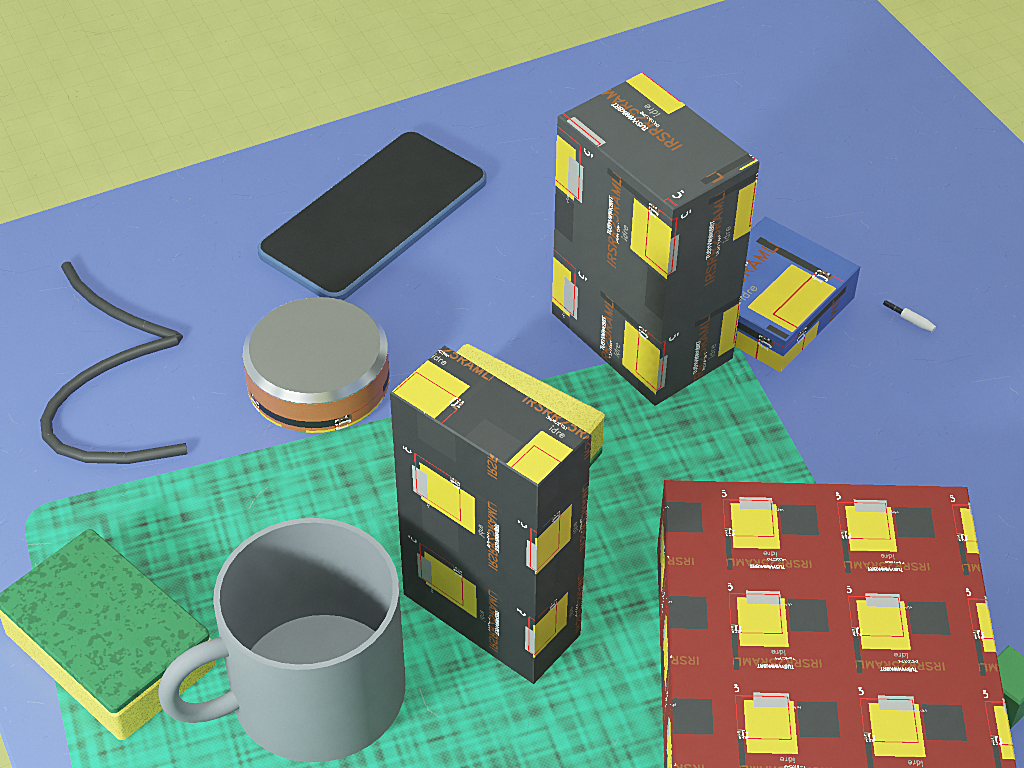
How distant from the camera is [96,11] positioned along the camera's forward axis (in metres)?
2.66

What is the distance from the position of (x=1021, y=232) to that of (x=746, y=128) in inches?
7.80

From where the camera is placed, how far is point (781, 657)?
91.2 centimetres

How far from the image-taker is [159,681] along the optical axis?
94.5 centimetres

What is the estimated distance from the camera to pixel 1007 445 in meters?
1.08

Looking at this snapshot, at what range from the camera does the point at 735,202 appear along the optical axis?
1019mm

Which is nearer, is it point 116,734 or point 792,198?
point 116,734

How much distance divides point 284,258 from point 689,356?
26.9 centimetres

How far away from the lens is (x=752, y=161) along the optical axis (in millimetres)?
1009

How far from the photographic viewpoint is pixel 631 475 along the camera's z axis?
1.07 metres

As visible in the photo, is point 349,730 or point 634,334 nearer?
point 349,730

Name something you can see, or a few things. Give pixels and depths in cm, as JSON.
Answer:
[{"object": "box", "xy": [650, 235], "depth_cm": 101.4}]

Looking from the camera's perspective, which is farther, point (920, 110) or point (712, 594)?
point (920, 110)

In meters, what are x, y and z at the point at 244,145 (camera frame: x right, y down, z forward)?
(-0.355, -0.317, 2.465)

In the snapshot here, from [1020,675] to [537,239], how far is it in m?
0.42

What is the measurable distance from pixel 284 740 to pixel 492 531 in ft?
0.50

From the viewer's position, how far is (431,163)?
1.23m

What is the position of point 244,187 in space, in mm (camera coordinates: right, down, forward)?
(-177, -130, 1230)
